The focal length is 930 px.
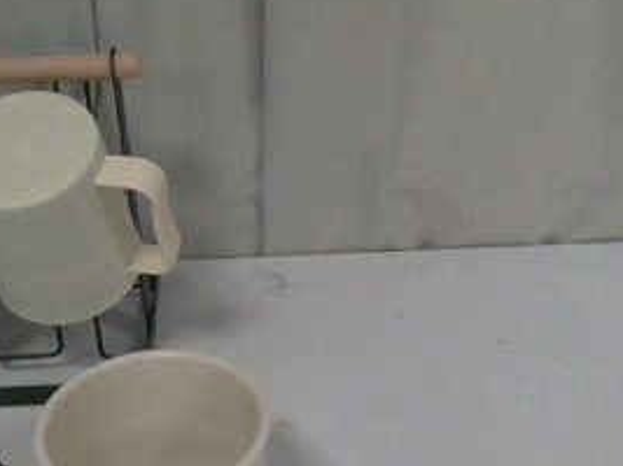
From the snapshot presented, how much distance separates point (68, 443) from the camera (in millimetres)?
389

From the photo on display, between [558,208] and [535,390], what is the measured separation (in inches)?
6.39

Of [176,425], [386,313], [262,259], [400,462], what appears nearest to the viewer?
[176,425]

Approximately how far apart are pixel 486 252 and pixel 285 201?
0.150 m

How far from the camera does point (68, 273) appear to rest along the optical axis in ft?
1.487

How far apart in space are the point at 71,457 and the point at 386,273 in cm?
29.4

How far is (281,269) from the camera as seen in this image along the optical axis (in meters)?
0.639

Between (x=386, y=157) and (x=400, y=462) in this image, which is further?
(x=386, y=157)

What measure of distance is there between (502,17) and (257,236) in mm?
215

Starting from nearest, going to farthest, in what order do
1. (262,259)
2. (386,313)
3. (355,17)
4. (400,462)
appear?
(400,462) < (355,17) < (386,313) < (262,259)

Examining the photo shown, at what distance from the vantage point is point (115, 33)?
1.724 feet

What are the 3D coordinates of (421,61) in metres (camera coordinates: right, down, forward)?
(0.064, -0.101, 0.556)

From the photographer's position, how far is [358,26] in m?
0.535

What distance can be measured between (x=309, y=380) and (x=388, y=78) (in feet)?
0.607

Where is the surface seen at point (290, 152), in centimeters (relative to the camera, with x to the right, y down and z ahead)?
(-1.4, -5.0, 58.7)

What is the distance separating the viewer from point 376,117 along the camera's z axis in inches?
22.66

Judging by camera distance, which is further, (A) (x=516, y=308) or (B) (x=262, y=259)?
(B) (x=262, y=259)

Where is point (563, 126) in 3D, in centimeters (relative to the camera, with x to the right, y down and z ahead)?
(15.8, -6.7, 59.3)

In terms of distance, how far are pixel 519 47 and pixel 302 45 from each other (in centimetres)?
12.9

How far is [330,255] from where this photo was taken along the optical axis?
2.147 ft

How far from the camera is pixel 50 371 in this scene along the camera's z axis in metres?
0.534

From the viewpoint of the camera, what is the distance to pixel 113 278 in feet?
1.560

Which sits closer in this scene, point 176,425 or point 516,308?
point 176,425
